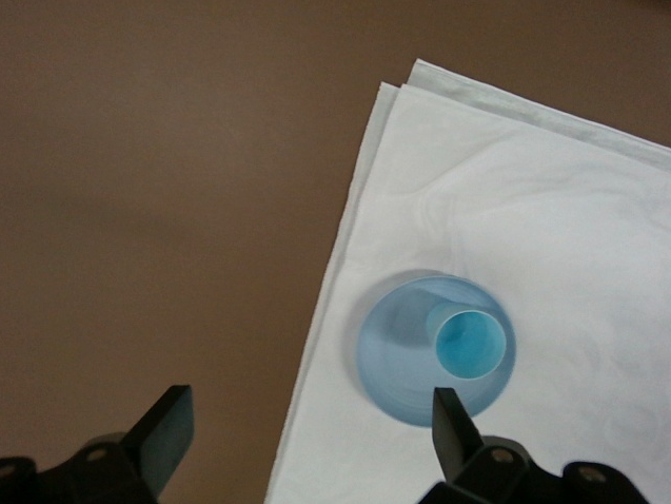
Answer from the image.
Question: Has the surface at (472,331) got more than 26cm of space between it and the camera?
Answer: yes

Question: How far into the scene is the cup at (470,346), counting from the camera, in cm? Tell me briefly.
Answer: Somewhere near 48.0cm.

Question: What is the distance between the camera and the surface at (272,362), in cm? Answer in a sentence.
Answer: The camera is 52.6cm from the surface at (272,362).

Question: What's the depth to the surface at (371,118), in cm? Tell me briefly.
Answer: Estimated at 48.1cm.

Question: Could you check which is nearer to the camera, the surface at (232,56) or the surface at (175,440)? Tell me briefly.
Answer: The surface at (175,440), it seems.

